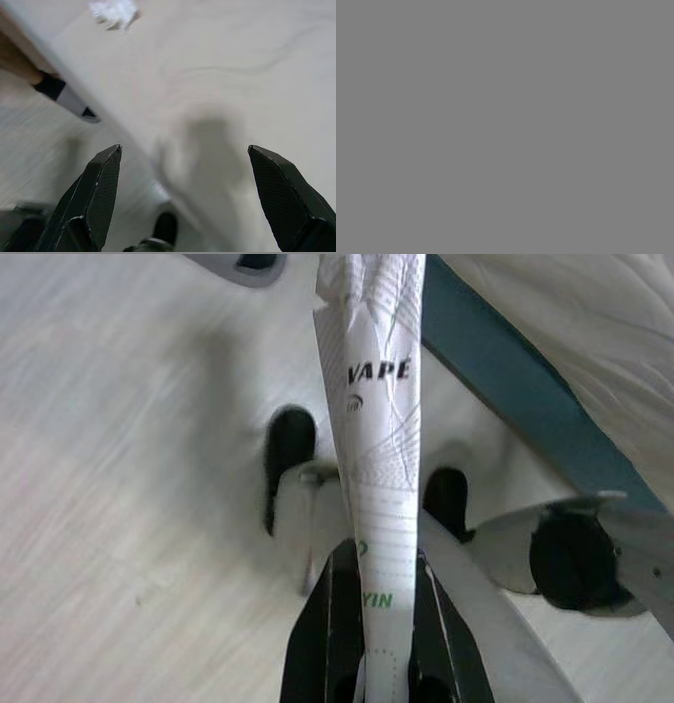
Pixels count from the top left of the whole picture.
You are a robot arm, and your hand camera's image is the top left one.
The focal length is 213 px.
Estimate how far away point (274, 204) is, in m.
0.085
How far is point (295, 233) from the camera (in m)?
0.071
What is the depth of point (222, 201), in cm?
20.6
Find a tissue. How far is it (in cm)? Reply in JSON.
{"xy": [114, 11], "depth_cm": 30.0}
